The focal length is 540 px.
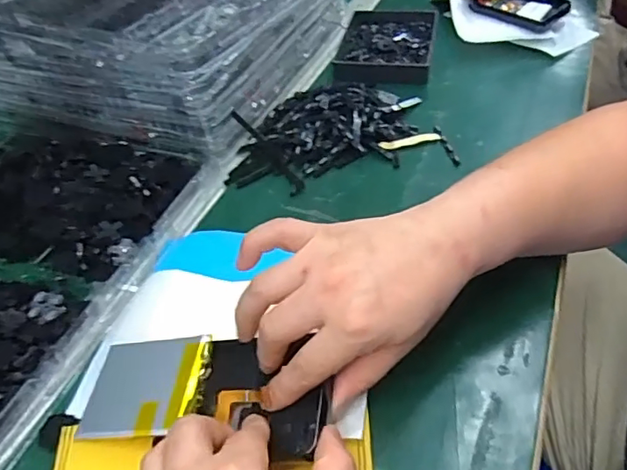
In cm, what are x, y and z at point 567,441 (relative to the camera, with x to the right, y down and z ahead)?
(24.2, 19.4, 51.4)

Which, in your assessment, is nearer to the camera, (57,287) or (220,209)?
(57,287)

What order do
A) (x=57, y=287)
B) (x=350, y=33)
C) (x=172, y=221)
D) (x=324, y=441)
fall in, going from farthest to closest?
(x=350, y=33) > (x=172, y=221) > (x=57, y=287) > (x=324, y=441)

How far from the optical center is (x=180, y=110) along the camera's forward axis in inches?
19.60

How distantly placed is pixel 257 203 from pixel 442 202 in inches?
7.80

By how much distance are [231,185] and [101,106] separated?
16.1 cm

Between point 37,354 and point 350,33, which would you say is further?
point 350,33

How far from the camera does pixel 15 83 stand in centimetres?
58.5

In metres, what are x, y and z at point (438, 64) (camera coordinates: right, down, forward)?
(0.145, -0.199, 0.603)

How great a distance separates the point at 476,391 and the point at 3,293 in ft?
1.116

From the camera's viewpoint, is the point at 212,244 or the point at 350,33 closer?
the point at 212,244

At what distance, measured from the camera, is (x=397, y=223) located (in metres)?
0.325

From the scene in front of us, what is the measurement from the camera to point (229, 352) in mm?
359

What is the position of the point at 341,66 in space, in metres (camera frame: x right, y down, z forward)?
(0.033, -0.192, 0.595)

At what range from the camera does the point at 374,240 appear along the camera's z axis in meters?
0.313

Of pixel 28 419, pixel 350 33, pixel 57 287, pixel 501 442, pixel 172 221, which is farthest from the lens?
pixel 350 33

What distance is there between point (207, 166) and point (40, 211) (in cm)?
14.5

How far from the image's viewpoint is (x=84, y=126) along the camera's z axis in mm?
576

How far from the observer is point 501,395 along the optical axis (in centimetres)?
33.9

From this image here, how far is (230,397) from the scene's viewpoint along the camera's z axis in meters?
0.340

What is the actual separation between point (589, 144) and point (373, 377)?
0.217 metres

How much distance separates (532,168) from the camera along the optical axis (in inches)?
13.56

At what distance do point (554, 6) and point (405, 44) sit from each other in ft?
0.624
